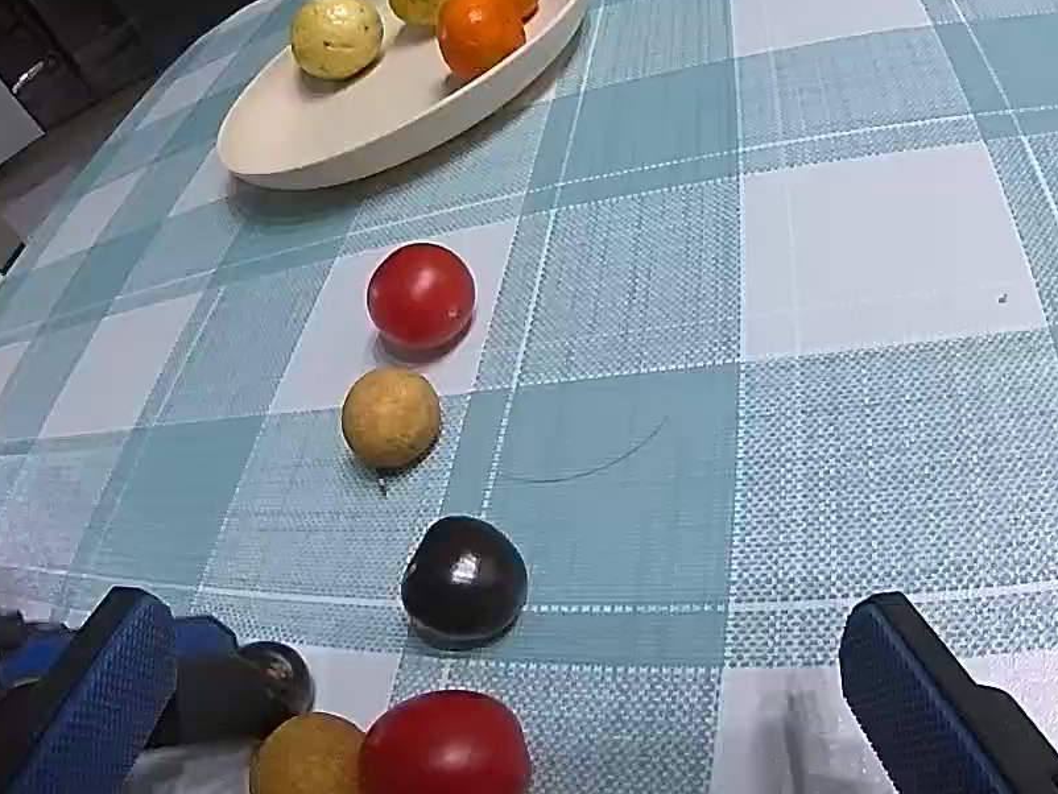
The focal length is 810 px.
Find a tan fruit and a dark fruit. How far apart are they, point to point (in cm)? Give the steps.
Tan fruit: pixel (306, 772), depth ≈ 14.3 cm
Dark fruit: pixel (467, 582), depth ≈ 16.2 cm
Gap in the image plane ≈ 4.8 cm
Depth gap = 16.2 − 14.3 = 1.9 cm
Distance = √(gap in the image plane² + depth gap²) = √(4.8² + 1.9²) = 5.2 cm
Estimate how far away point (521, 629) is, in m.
0.17
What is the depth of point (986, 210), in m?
0.19
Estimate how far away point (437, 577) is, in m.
0.16
